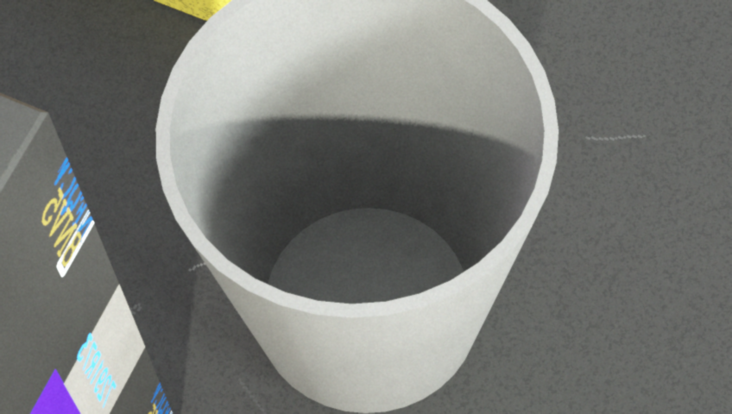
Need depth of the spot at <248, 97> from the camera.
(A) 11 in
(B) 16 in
(B) 16 in
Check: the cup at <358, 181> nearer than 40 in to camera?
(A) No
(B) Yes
(B) Yes
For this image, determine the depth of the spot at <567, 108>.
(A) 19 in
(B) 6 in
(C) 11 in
(A) 19 in
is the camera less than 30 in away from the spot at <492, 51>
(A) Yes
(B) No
(A) Yes
